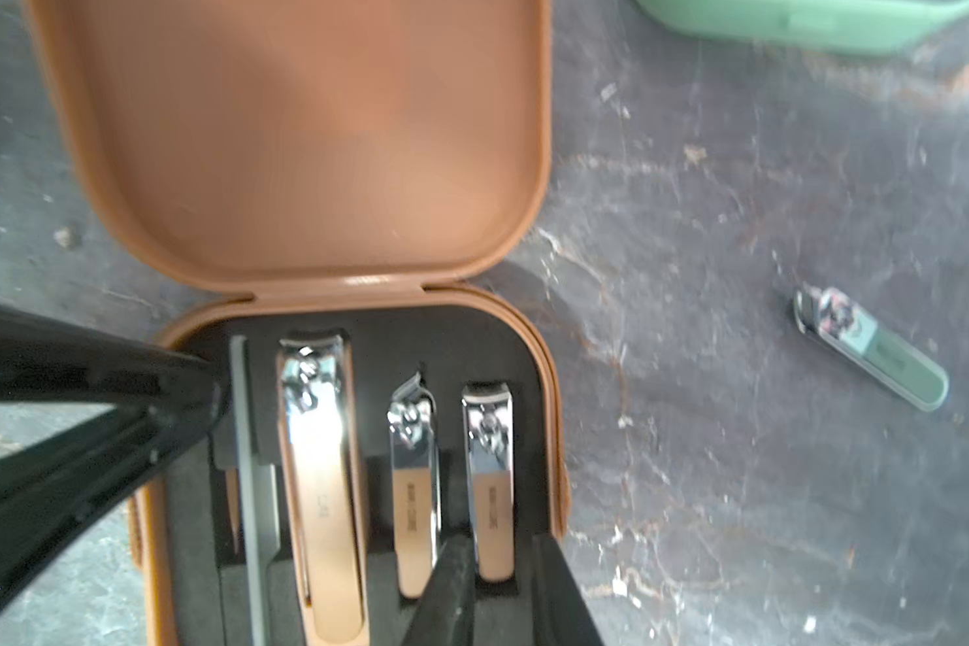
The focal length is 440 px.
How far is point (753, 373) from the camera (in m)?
0.139
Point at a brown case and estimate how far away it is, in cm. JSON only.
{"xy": [303, 98], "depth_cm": 11.9}
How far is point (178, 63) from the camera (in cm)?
11.7
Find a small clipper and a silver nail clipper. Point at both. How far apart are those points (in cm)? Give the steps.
Small clipper: pixel (830, 316), depth ≈ 13.1 cm
Silver nail clipper: pixel (412, 406), depth ≈ 12.5 cm
Offset in the image plane ≈ 12.6 cm
Depth offset = 13.1 − 12.5 = 0.6 cm
Distance = √(offset in the image plane² + depth offset²) = √(12.6² + 0.6²) = 12.6 cm
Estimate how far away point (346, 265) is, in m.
0.126
